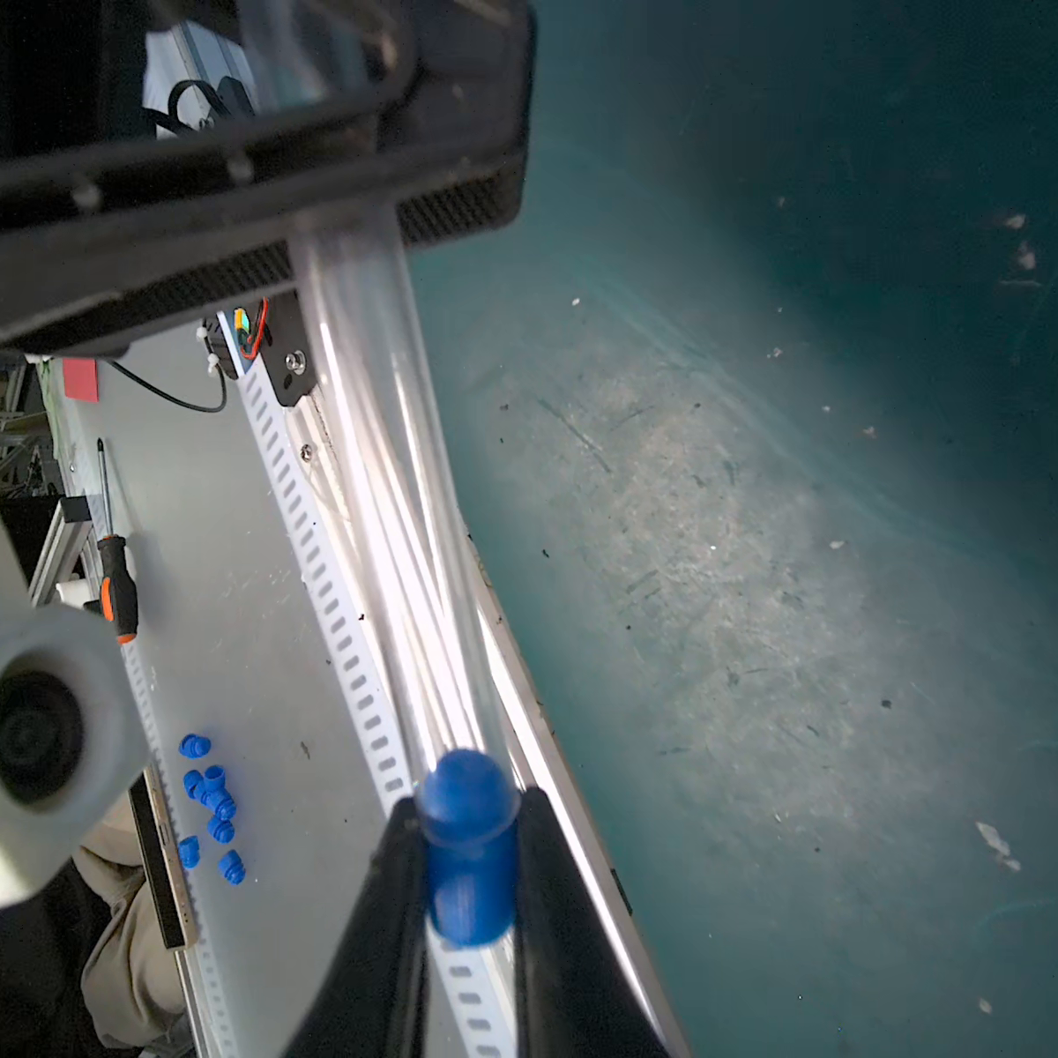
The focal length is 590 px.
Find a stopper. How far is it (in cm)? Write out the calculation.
Position in the image: (466, 806)
Endpoints: (428, 853), (516, 843)
Size in the image = √((516 - 428)² + (853 - 843)²) = 89 px
True size ≈ 1.2 cm
Depth = focal length × true size / size in the image = 590 × 1.2 / 89 = 8.0 cm
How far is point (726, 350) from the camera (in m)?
0.188
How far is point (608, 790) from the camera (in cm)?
23.2
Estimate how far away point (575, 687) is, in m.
0.239
